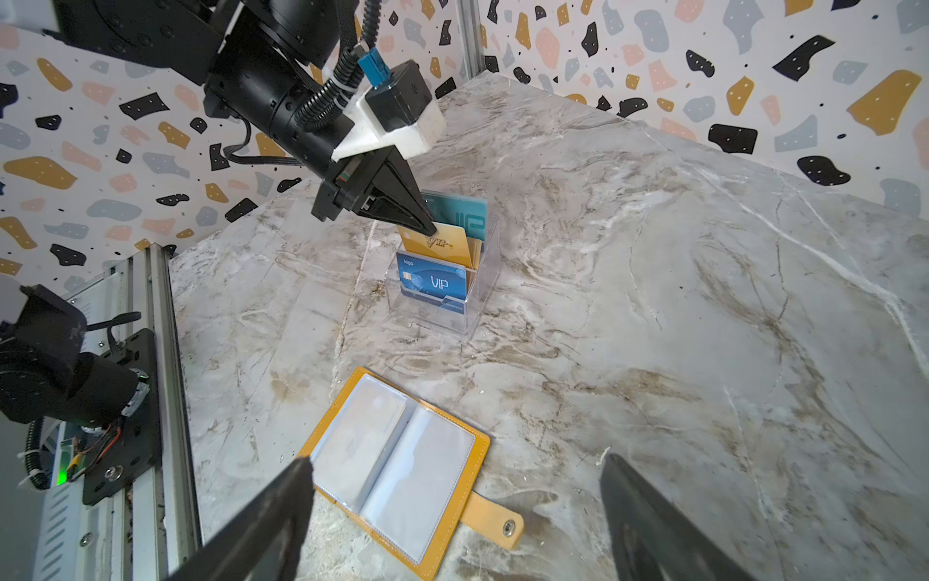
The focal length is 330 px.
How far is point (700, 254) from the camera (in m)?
0.347
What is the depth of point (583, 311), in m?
0.337
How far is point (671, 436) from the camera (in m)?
0.259
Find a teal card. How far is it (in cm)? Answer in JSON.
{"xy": [459, 210], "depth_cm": 35.9}
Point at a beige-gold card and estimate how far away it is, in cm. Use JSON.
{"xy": [446, 247], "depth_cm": 35.2}
